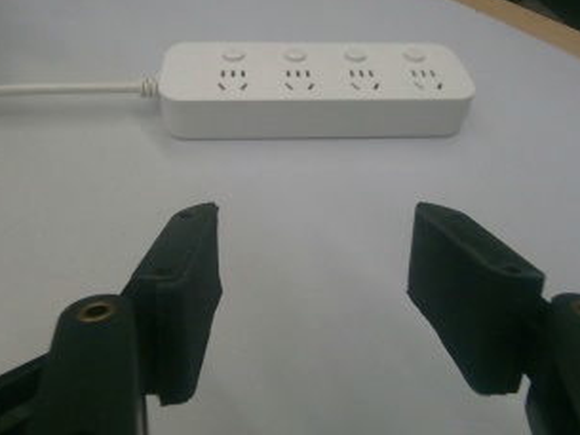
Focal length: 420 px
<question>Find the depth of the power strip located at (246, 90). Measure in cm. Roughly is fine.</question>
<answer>I'd say 25 cm.</answer>
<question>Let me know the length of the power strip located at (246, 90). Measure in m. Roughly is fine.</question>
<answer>About 0.20 m.</answer>
